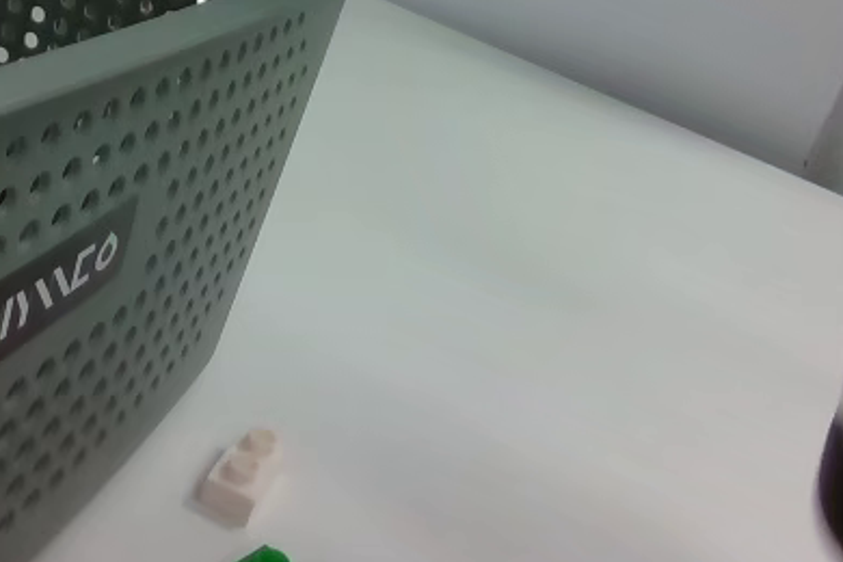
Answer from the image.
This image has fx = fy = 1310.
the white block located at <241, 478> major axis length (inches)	1.2
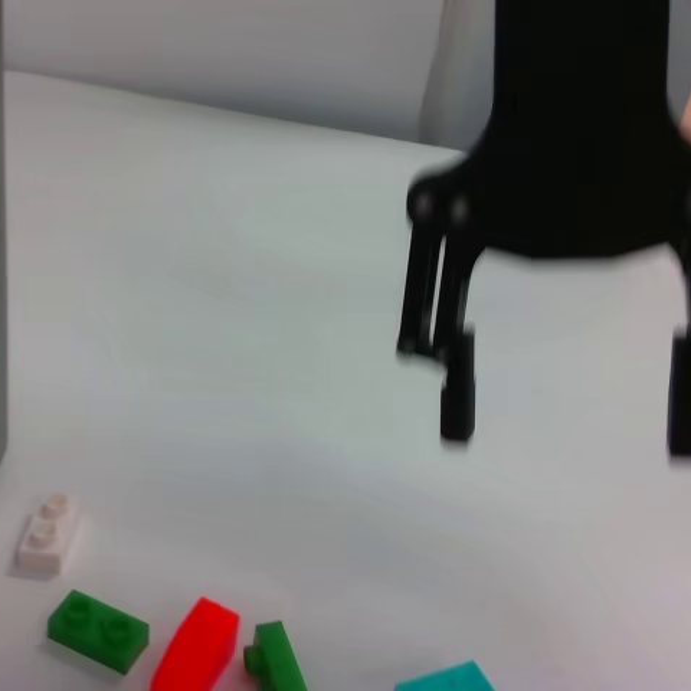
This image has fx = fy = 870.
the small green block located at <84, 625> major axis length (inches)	1.3
